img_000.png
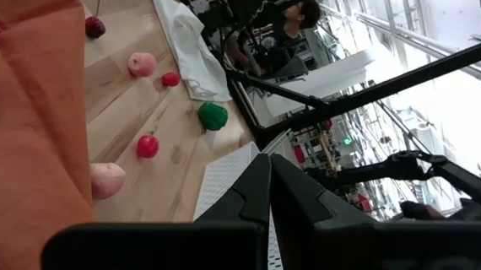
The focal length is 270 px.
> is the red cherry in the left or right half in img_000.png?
Left.
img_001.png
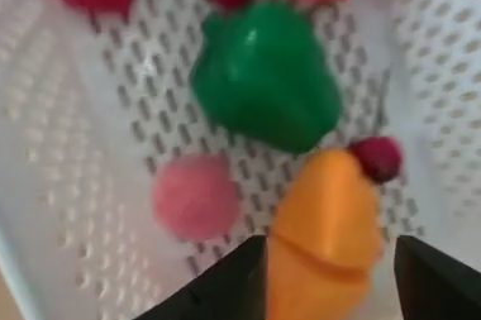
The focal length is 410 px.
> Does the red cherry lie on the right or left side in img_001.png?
Right.
